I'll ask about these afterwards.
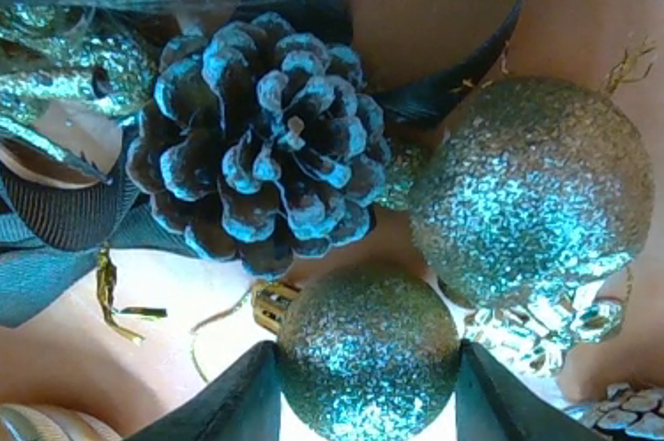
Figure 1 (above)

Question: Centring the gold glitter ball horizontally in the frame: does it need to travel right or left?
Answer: left

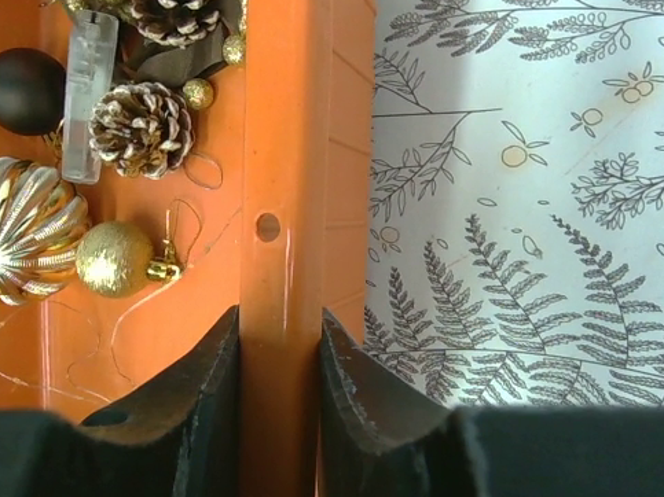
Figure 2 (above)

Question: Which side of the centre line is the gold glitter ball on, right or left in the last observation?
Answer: left

